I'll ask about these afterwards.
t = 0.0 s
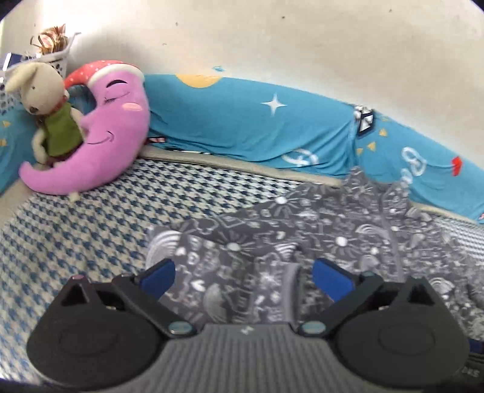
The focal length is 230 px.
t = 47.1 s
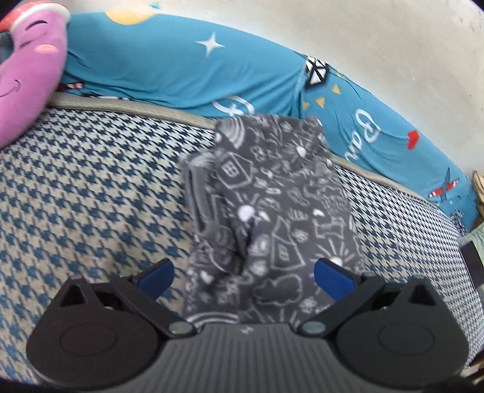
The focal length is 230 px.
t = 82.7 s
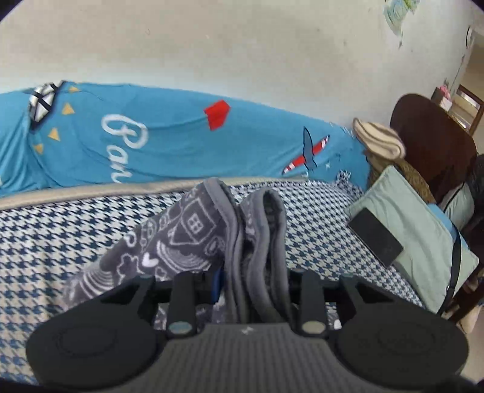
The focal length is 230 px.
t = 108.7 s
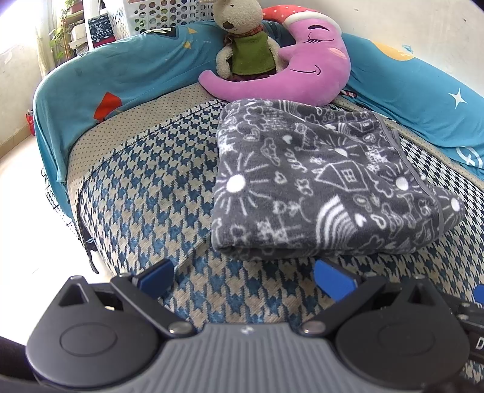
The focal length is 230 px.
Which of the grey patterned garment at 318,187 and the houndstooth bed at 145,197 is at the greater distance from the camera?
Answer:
houndstooth bed
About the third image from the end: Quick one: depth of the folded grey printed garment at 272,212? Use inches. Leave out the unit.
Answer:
8.1
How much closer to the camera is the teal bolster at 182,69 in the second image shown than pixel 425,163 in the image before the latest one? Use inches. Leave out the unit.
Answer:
9.9
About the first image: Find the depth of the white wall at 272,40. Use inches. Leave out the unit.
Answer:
16.5
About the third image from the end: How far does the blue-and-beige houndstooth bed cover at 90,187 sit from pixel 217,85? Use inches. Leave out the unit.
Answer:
10.6
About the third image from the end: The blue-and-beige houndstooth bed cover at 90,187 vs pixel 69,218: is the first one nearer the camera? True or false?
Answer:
False.
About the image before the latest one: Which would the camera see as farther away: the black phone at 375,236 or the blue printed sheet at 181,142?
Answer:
black phone
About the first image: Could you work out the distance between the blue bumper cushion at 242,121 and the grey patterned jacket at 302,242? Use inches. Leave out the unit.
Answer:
11.4
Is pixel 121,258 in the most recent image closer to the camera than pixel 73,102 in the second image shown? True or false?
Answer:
True.
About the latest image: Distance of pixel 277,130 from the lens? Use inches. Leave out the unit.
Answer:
8.8
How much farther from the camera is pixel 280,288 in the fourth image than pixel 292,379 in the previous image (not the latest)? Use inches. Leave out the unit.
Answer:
5.8
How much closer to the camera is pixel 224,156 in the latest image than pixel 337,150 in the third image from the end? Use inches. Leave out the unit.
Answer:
10.0
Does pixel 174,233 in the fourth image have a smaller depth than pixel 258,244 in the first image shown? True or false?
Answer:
True.
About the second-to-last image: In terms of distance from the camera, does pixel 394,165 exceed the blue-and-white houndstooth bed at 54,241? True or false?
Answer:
True.
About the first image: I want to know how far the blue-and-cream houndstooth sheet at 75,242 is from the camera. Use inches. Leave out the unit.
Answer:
10.0
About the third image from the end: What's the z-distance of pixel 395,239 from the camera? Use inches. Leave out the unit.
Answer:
14.4
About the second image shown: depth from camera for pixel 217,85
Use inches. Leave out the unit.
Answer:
14.0
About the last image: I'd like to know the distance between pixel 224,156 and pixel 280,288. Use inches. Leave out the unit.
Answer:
5.1
